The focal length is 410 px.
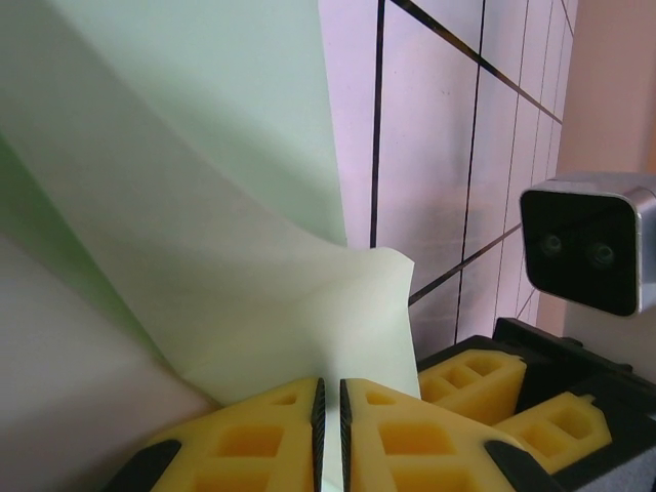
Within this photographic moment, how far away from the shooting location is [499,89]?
0.229 metres

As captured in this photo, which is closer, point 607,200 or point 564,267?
point 607,200

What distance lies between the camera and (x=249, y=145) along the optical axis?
0.255 feet

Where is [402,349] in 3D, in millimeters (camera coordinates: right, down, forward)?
(23, 31, 124)

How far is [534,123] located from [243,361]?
347 mm

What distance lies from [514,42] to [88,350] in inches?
10.78

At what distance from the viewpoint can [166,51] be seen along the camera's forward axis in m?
0.061

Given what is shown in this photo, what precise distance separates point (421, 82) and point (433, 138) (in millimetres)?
23

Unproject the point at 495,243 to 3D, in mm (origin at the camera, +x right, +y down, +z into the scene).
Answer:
(114, -3, 271)

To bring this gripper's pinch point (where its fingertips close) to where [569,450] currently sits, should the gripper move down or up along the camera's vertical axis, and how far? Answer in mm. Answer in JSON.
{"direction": "down", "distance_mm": 18}

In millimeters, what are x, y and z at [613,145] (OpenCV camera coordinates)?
(382, -138, 534)

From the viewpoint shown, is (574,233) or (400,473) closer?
(400,473)

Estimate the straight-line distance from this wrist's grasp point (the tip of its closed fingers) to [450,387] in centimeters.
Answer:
5.8

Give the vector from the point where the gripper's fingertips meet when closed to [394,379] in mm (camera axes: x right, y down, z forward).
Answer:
(19, 5, 28)

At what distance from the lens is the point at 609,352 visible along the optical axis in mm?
148

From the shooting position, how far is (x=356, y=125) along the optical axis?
0.356 ft

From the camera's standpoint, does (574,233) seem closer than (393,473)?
No

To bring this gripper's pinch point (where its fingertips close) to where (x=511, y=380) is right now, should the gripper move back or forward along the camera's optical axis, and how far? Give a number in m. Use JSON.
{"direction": "forward", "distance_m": 0.043}

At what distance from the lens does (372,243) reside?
0.410 feet

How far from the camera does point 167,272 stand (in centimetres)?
6.4

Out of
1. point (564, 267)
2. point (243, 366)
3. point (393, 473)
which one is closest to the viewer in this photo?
point (393, 473)

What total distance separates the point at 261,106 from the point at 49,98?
3.8cm

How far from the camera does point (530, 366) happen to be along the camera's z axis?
14.1cm

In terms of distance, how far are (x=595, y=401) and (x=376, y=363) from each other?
0.221ft

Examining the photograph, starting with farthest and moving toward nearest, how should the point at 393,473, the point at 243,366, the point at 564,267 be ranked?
1. the point at 564,267
2. the point at 243,366
3. the point at 393,473

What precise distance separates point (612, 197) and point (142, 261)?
5.01 inches

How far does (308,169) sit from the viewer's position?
0.094 meters
